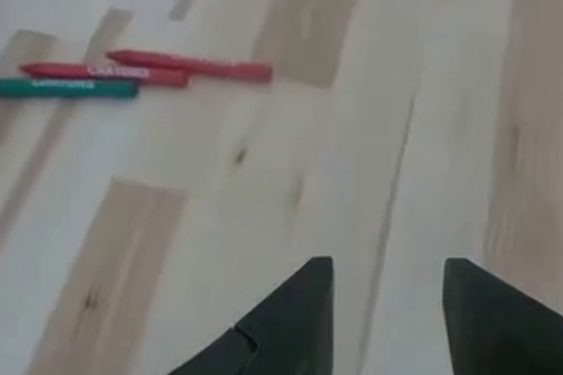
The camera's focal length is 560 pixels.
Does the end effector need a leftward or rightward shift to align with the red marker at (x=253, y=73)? Should be left.
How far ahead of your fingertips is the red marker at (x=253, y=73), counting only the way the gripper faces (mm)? Approximately 199mm.
